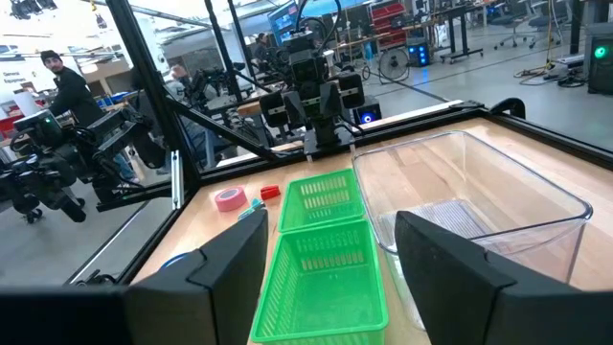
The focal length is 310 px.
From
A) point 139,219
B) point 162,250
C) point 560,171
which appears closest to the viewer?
point 560,171

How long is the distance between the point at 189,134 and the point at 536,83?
395.0 centimetres

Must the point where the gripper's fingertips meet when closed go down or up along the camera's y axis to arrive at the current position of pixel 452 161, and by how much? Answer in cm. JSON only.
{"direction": "up", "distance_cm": 3.5}

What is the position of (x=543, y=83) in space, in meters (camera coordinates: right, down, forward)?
(2.578, -0.959, 3.331)

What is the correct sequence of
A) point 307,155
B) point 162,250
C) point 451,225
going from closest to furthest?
point 451,225 → point 162,250 → point 307,155

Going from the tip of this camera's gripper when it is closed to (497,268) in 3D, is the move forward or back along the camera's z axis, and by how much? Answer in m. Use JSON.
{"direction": "back", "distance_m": 0.043}

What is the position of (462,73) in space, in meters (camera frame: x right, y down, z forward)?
(2.286, -1.449, 4.513)

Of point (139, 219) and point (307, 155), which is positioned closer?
point (307, 155)

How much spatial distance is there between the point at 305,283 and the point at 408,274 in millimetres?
299

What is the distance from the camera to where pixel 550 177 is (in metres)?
0.439

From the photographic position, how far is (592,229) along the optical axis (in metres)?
0.331

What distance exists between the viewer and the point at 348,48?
4.439m

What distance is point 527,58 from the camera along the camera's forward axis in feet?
13.849

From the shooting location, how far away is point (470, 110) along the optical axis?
73.1 cm

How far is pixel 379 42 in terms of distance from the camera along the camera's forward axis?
4598 mm

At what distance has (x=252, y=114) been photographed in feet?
6.540

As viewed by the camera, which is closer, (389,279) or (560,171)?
(389,279)

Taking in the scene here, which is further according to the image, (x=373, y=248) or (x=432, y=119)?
(x=432, y=119)

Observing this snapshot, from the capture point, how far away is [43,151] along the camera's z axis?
2.226 ft

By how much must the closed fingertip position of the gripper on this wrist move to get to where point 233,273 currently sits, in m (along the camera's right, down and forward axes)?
(-0.027, 0.004, -0.040)

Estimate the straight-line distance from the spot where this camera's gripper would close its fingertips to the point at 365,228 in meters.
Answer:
0.264

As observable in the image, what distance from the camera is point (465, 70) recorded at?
4.517 meters

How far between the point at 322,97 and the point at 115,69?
392.6 centimetres

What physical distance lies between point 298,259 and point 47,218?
469.2 centimetres

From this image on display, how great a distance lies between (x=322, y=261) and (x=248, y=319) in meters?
0.311

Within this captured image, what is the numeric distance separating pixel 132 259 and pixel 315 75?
1.513ft

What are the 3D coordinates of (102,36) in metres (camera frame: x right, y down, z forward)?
(-2.356, -1.563, 3.547)
